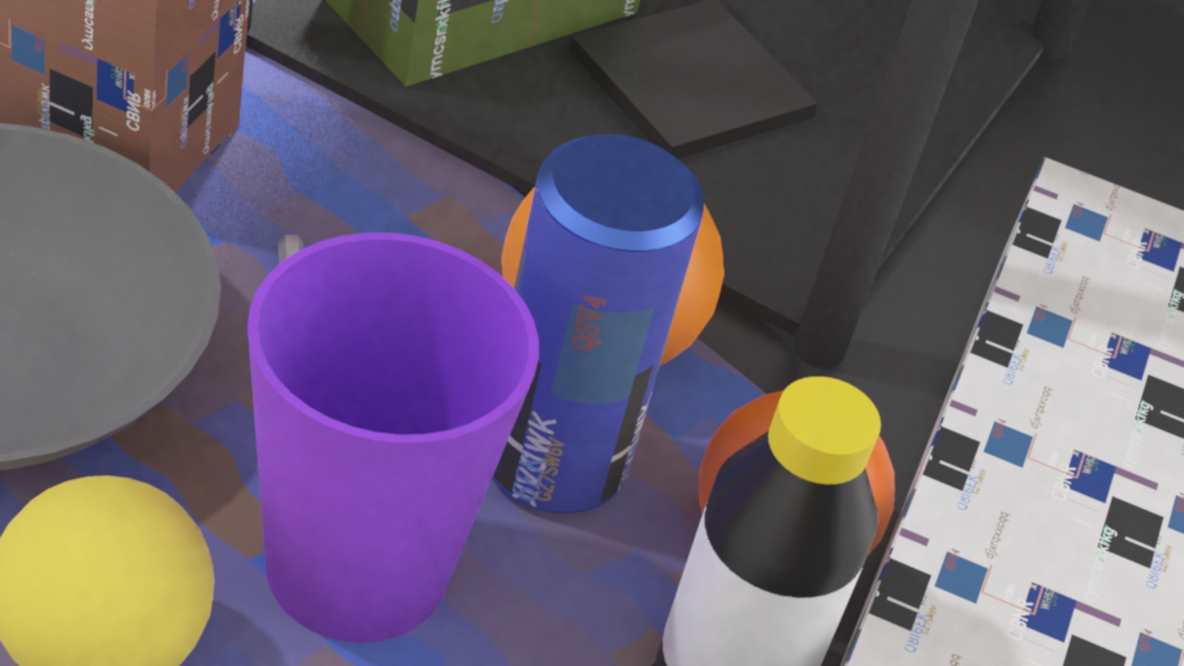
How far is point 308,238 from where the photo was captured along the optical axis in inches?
32.29

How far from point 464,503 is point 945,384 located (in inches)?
9.88

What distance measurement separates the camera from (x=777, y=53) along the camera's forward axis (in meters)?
0.945

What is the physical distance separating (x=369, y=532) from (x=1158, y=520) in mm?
269

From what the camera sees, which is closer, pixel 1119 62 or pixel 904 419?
pixel 904 419

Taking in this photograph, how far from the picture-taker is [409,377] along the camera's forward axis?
0.696 meters

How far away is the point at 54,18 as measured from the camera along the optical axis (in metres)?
0.763

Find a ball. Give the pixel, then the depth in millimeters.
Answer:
(103,577), 619 millimeters

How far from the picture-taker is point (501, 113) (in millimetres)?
882

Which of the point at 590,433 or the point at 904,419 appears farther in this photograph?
the point at 904,419

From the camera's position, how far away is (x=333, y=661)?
0.687 meters

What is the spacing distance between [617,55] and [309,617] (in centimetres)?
32.1

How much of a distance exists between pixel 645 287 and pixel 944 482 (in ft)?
0.423

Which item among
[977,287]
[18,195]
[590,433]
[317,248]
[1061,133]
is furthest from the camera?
[1061,133]

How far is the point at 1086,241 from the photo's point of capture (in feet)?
2.685

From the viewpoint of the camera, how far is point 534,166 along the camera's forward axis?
863mm

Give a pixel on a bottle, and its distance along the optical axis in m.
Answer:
[781,537], 0.625 m

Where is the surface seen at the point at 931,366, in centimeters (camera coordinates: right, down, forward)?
(13.1, 1.3, 83.3)

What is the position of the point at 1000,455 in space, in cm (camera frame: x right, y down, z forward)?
(13.8, 4.2, 73.0)
